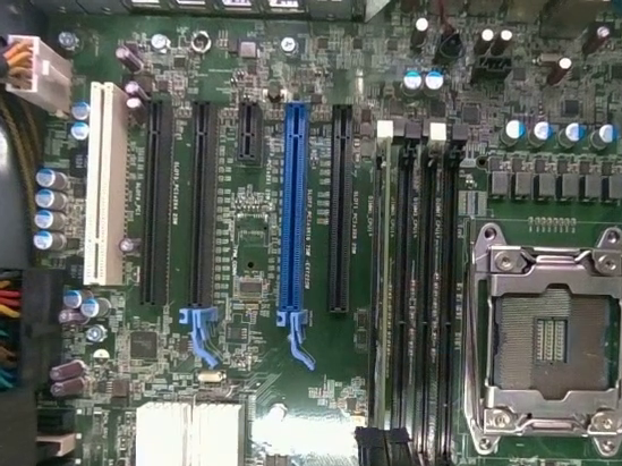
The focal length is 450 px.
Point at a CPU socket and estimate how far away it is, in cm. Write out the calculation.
Position in the image: (555, 369)
Edge pixels: (554, 435), (557, 247)
Apparent span = √((557 - 554)² + (435 - 247)²) = 188 px
Real span ≈ 8.3 cm
Depth = focal length · real span / apparent span = 450 · 8.3 / 188 = 19.9 cm
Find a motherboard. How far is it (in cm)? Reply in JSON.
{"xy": [381, 255], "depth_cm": 19.8}
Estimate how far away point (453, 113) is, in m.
0.20
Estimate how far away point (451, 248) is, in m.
0.20
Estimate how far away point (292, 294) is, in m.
0.19
